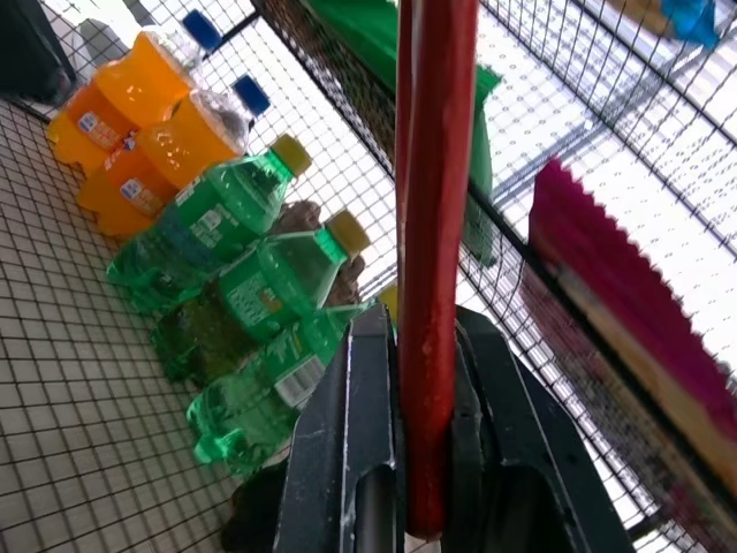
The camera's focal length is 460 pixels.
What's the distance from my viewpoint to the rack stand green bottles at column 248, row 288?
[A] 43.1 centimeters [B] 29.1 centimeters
[B] 29.1 centimeters
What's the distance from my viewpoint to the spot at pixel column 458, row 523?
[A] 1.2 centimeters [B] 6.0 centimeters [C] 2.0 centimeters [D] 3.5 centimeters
[B] 6.0 centimeters
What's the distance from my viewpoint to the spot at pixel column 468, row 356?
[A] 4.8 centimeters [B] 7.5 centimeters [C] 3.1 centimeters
[B] 7.5 centimeters
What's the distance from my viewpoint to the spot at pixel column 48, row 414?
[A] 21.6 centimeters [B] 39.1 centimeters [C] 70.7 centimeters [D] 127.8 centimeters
[A] 21.6 centimeters
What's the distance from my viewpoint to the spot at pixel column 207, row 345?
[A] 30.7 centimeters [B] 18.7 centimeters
[A] 30.7 centimeters
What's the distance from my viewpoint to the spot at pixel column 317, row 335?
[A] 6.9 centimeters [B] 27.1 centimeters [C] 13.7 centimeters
[B] 27.1 centimeters
